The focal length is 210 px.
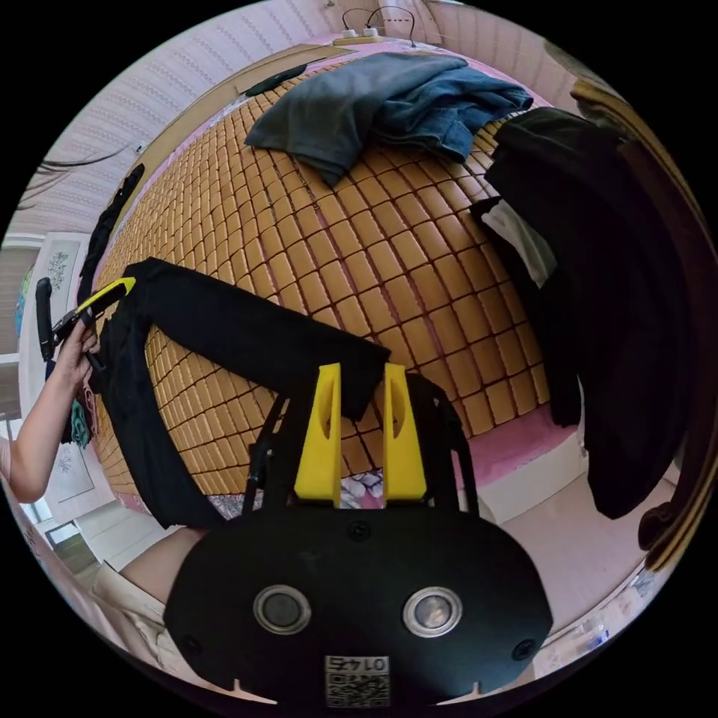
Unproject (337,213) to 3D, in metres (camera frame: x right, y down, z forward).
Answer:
(-0.026, -0.174, 0.201)

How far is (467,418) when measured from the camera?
0.639 feet

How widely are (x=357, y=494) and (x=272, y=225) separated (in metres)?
0.35

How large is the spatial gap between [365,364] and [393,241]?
13.0 centimetres

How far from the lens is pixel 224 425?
250 mm

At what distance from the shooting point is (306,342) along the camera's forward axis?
216 mm

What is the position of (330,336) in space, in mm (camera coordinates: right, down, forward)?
(-30, -30, 210)

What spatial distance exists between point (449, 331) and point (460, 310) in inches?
0.93

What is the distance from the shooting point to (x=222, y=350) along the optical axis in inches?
9.32

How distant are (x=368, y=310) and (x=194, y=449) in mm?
357

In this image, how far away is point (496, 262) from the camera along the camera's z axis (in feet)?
0.56

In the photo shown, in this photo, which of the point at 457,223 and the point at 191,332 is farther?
the point at 191,332

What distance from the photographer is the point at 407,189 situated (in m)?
0.18

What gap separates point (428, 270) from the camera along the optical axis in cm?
18.7

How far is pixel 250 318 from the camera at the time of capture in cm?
22.5

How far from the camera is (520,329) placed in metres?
0.17

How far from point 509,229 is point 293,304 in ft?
0.73

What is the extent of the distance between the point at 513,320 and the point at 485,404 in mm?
89

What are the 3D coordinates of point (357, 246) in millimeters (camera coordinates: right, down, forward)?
(-3, -127, 200)
